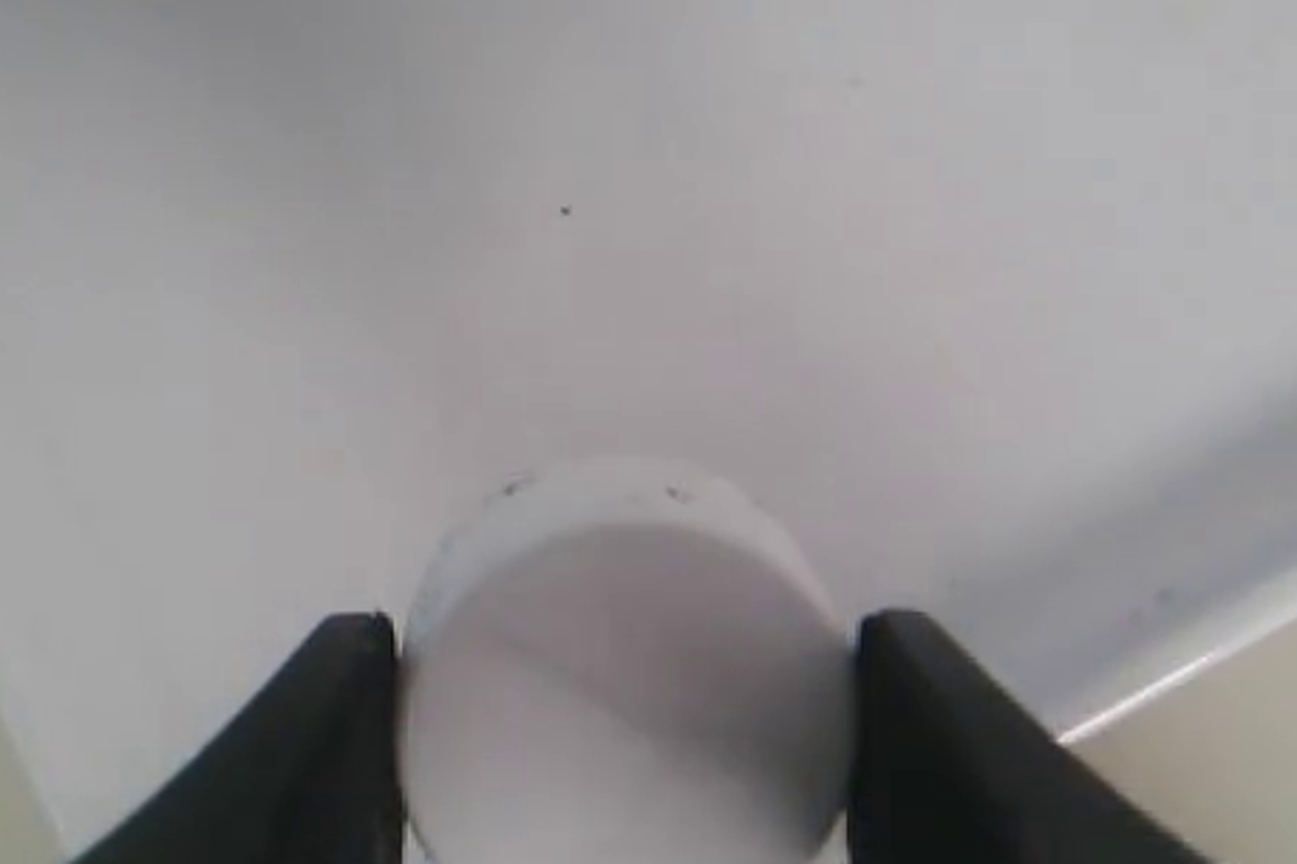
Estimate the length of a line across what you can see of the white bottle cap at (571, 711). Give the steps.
True span ≈ 3.5 cm
Edges: (403, 711), (850, 711)
Span in pixels = 850 - 403 = 447 px
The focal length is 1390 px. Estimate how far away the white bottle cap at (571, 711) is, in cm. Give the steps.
Distance = focal length · true span / span in pixels = 1390 · 3.5 / 447 = 10.9 cm
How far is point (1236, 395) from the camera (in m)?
0.185
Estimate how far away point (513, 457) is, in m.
0.189
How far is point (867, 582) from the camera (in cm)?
18.3
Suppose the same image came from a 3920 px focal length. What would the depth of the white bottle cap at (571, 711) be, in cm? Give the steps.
Distance = focal length · true span / span in pixels = 3920 · 3.5 / 447 = 30.7 cm
